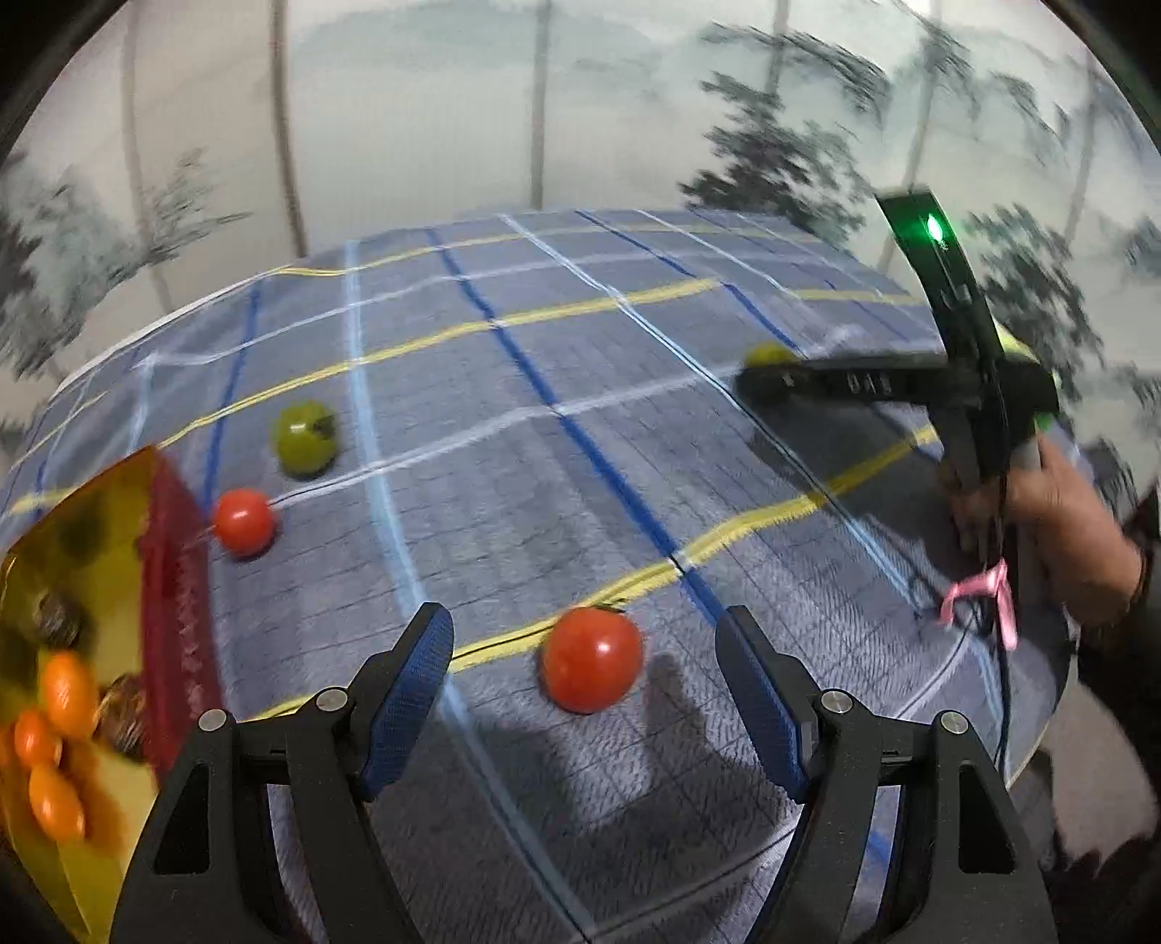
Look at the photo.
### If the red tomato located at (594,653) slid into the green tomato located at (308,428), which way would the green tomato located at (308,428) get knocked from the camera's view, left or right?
left

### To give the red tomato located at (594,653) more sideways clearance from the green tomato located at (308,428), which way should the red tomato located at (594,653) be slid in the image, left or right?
right

